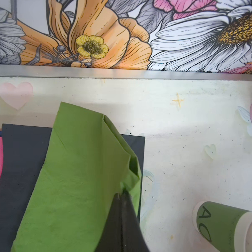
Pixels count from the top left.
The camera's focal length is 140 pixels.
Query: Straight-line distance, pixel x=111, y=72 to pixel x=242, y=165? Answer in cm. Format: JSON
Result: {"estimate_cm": 38.7}
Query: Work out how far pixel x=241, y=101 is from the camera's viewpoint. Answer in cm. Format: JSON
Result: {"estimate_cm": 40.9}
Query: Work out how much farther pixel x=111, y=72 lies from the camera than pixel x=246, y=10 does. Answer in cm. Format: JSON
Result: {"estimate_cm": 9.7}
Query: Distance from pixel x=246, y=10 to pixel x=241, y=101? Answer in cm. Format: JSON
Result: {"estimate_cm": 25.4}
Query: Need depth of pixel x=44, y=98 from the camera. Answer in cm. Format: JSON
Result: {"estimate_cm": 25.4}
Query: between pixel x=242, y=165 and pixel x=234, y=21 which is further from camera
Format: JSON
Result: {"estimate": "pixel x=242, y=165"}
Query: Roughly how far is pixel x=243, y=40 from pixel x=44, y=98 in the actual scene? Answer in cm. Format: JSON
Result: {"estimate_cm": 41.5}
